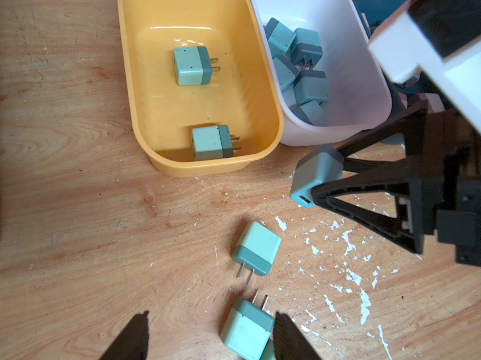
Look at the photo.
Distance and direction, both horizontal and vertical, from the gripper's aim to the yellow tray near x=230, y=102?
Right 3.3 cm, up 5.0 cm.

Robot self-check: advance 10 cm in gripper direction; still short of the yellow tray near x=230, y=102?
Yes.

